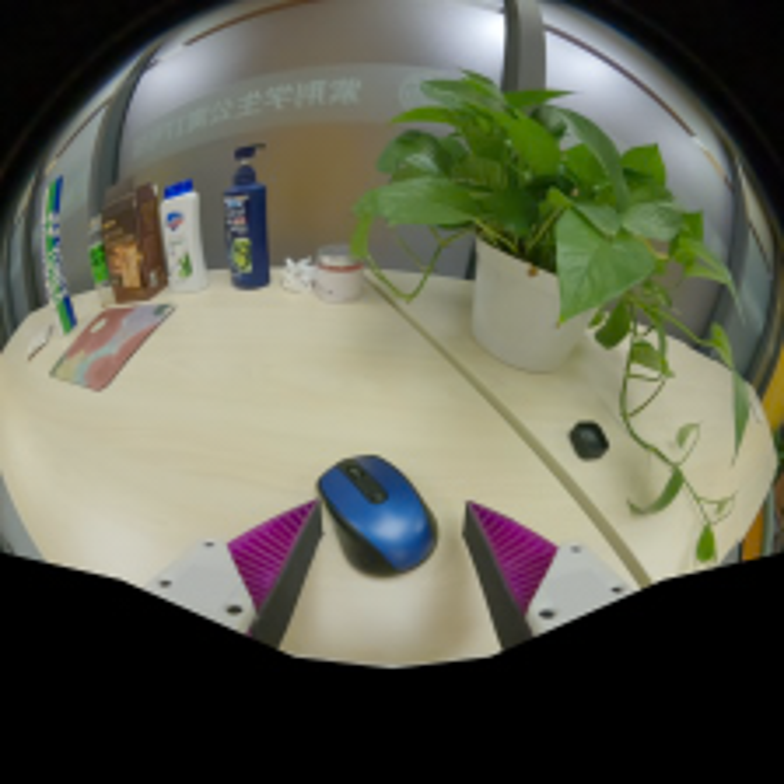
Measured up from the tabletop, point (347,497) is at 3.2 cm.
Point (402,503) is 3.8 cm above the tabletop.
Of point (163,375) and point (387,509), point (163,375) is lower.
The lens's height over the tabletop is 20.9 cm.
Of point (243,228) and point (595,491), point (595,491) is lower.
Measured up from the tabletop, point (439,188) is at 19.0 cm.
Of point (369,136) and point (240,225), point (369,136) is higher.
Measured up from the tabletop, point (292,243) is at 1.9 cm.
